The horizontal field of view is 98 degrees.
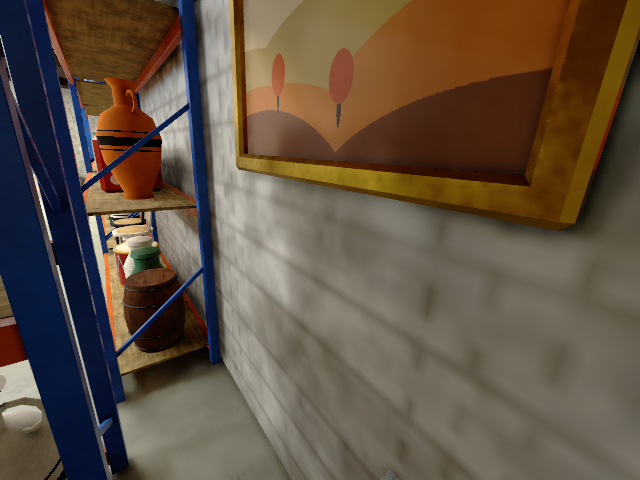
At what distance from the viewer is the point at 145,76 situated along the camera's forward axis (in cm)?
261.4

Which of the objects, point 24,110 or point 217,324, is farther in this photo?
point 217,324

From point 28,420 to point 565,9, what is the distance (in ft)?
5.293

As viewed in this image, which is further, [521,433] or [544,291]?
[521,433]

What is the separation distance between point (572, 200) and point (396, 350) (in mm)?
493

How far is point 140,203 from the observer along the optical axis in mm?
1744

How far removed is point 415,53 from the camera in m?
0.529

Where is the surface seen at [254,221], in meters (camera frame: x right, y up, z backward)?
(-0.302, 0.085, -1.280)

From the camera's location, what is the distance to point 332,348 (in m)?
0.926

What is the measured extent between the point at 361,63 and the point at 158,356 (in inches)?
84.99

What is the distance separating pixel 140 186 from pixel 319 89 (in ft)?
5.259

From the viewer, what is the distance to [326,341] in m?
0.949

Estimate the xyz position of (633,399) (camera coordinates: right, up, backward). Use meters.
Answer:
(0.423, -0.215, -0.374)

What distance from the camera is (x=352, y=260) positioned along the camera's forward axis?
0.783 metres

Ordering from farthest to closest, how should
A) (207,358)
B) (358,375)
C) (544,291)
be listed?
1. (207,358)
2. (358,375)
3. (544,291)

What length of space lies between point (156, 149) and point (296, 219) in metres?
1.397

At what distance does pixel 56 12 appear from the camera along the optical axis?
5.042ft

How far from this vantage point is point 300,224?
38.24 inches

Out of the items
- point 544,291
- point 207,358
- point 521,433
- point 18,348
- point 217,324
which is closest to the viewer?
point 544,291

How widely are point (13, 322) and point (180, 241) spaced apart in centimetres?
238.5

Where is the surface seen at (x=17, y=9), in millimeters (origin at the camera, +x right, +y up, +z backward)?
(-892, 680, -818)

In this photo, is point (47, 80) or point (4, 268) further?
point (47, 80)

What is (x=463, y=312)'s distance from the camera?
0.546 m
